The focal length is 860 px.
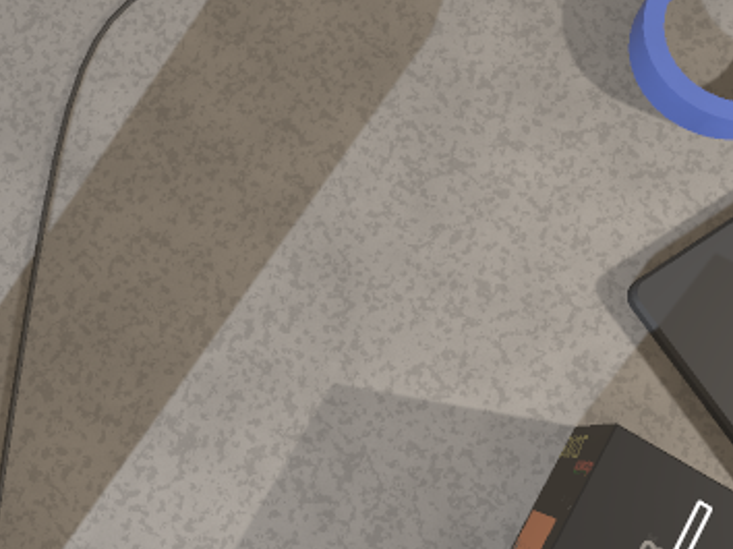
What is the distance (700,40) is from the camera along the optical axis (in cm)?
45.0

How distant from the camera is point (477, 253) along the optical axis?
42.8 cm

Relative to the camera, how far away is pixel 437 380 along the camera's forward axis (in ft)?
1.366

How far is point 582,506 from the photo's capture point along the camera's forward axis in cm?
33.9

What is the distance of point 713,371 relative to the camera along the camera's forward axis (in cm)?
40.6

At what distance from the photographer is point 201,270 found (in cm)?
42.6

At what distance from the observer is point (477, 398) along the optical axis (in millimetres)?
415

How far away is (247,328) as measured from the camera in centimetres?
42.1
